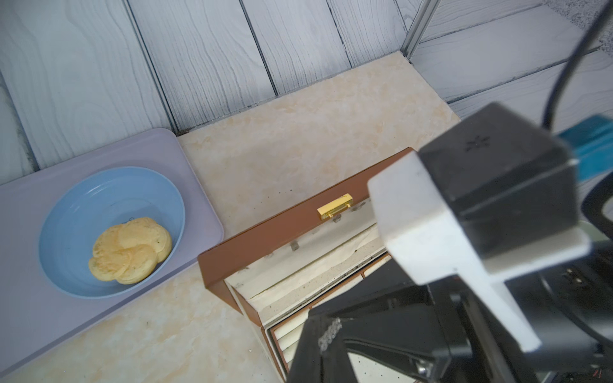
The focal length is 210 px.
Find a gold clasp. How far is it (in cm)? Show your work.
Location: (341, 204)
Edge pixels: (320, 215), (352, 197)
Apparent span = √((352 - 320)² + (215 - 197)²) = 37 px
Real span ≈ 3.3 cm
Distance from the camera = focal length × real span / apparent span = 210 × 3.3 / 37 = 18.7 cm
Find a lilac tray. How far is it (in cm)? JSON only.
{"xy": [60, 317], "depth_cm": 29.9}
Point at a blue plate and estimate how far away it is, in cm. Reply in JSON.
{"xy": [122, 194], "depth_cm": 35.8}
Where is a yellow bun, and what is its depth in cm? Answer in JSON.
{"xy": [143, 257], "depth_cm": 30.8}
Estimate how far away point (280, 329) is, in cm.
27.9
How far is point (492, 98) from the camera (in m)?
0.527
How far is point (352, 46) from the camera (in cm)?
52.5
